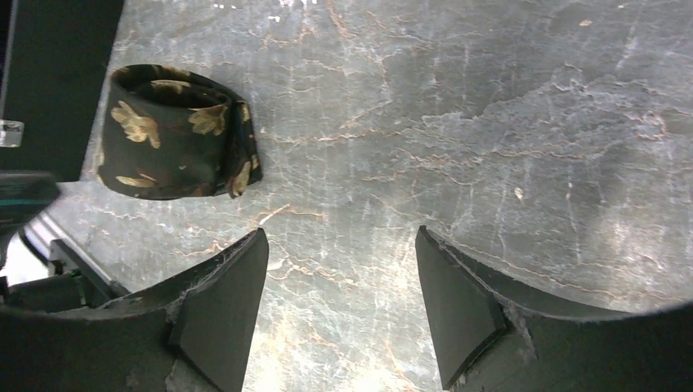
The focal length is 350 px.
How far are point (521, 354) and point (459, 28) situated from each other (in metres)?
0.16

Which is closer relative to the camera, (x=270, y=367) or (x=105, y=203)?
(x=270, y=367)

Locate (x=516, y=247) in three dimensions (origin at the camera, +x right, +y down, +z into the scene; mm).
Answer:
(80, 23, 165)

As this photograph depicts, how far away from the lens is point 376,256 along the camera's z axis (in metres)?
0.21

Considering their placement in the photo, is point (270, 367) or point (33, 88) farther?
point (33, 88)

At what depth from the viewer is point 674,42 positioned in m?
0.13

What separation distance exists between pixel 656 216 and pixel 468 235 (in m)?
0.07

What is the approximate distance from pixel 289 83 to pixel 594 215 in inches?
7.28

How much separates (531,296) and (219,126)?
0.21 metres

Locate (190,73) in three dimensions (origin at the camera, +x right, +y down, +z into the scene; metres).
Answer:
(-0.112, -0.090, 0.255)

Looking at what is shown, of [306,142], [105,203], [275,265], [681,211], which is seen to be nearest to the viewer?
[681,211]

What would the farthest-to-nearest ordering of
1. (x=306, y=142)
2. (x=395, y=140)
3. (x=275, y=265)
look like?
(x=275, y=265) > (x=306, y=142) > (x=395, y=140)

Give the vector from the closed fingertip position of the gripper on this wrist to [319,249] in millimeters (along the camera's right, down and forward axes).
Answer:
(-14, 17, 79)

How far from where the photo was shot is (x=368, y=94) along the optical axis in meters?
0.20

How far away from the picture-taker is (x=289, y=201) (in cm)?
24.0

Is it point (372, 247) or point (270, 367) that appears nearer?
point (372, 247)

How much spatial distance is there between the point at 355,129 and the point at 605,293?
0.14 metres

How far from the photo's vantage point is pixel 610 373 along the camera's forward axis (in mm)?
47

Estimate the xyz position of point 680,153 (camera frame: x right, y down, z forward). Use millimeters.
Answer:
(126, -17, 131)

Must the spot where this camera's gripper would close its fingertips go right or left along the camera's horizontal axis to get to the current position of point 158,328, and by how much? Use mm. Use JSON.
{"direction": "left", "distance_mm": 32}

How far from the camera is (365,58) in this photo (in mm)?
201

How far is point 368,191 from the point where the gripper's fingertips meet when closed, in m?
0.06

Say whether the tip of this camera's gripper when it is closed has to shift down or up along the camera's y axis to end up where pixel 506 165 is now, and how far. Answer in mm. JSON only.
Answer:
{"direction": "up", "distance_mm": 32}

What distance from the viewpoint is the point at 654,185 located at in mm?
136

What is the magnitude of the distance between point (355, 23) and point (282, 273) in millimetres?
168

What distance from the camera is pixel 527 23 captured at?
0.15m

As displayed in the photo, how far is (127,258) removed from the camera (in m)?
0.37
